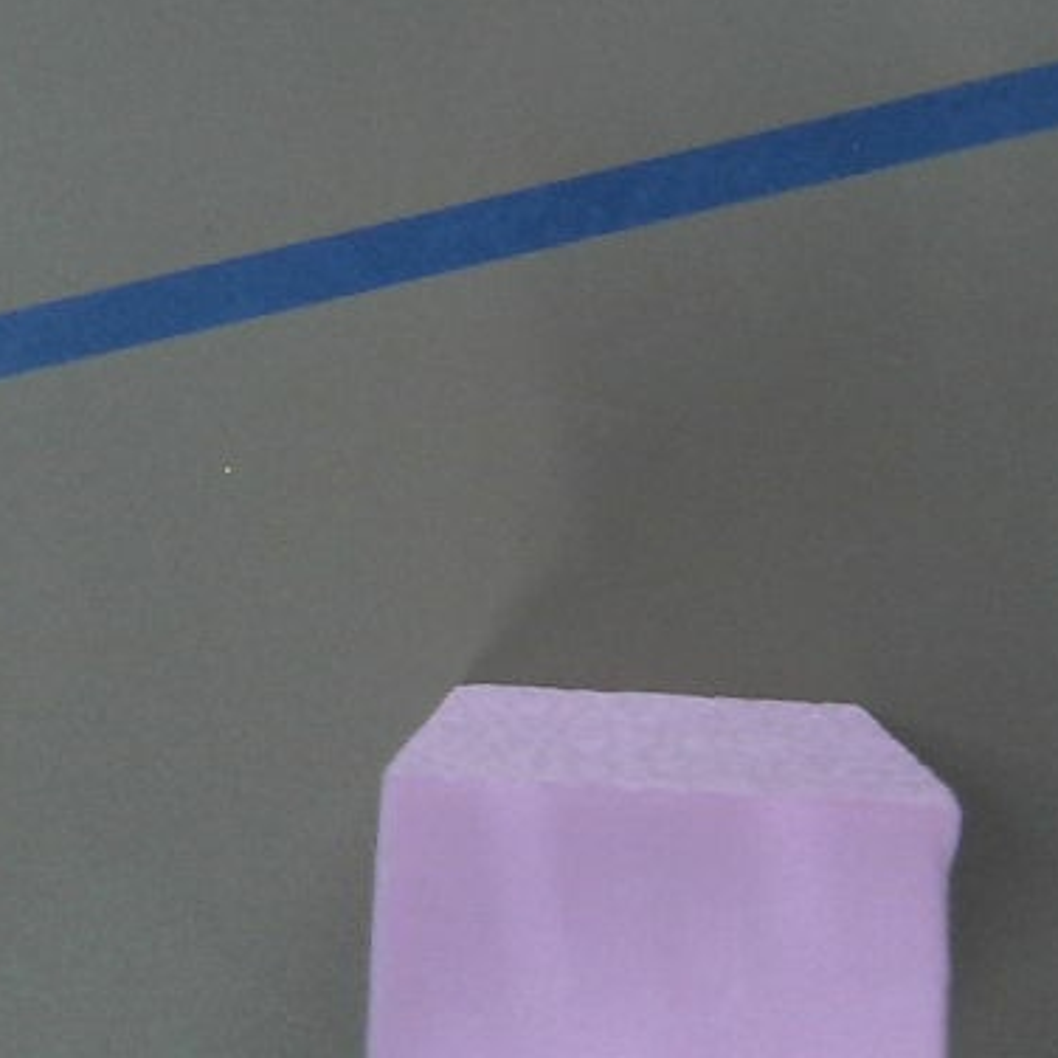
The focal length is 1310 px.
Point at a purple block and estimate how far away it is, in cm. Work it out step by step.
Pixel: (623, 873)
Edges: (378, 872), (946, 872)
Span in pixels = 946 - 378 = 568 px
Actual span ≈ 5.8 cm
Depth = focal length * actual span / span in pixels = 1310 * 5.8 / 568 = 13.4 cm
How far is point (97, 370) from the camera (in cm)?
20.5
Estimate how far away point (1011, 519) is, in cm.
19.5
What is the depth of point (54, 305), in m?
0.21
